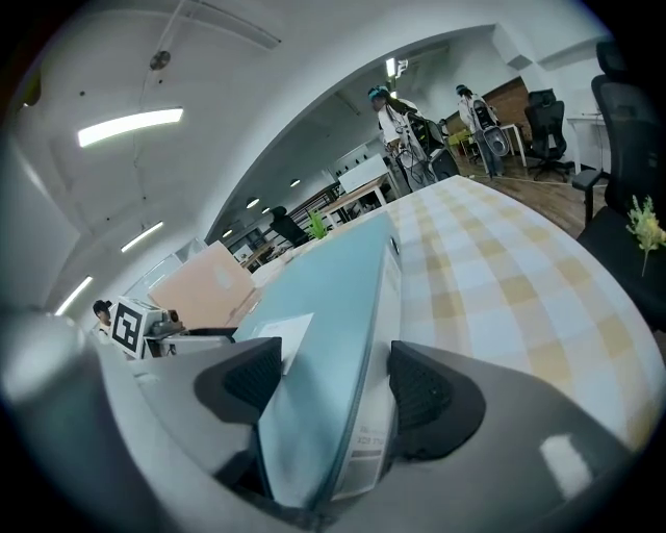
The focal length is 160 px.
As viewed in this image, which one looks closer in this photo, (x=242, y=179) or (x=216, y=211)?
(x=242, y=179)

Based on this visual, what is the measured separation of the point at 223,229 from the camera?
5025 mm

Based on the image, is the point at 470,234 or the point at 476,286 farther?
the point at 470,234

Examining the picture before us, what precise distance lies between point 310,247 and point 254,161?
2678 millimetres

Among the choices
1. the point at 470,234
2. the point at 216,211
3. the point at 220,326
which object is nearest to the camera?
the point at 470,234

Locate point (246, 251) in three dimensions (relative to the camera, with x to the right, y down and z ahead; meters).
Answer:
(-1.742, -0.250, 2.817)

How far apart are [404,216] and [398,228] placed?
0.219 feet

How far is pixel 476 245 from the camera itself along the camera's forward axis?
16.3cm

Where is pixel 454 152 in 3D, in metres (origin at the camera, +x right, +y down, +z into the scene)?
(3.917, -3.686, 3.769)

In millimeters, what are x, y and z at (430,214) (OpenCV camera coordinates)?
(202, -105, 297)

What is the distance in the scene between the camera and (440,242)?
212 mm

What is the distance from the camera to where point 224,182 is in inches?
105.75

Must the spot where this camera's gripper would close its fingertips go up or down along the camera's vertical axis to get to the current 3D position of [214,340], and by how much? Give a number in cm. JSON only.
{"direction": "down", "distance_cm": 3.9}

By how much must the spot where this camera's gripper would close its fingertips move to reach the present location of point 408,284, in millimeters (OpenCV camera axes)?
(99, -27, 80)

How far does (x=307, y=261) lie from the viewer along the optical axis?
0.21 metres

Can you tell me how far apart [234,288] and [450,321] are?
2.061 ft

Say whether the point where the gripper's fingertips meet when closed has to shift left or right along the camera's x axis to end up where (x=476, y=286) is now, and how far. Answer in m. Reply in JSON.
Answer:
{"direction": "right", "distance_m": 0.148}

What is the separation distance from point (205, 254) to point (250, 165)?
2.72 m

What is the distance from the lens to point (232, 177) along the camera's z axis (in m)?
2.55

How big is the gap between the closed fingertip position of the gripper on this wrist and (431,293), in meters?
0.12

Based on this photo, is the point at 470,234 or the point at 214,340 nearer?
the point at 214,340

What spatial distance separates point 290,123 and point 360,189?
1.51 m

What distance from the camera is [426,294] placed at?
0.16 metres

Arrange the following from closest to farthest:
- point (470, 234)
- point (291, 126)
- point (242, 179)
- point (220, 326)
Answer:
point (470, 234), point (220, 326), point (291, 126), point (242, 179)

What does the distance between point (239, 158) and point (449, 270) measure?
340.1 cm

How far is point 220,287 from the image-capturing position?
1.557 feet

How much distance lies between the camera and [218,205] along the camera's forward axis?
10.311 ft
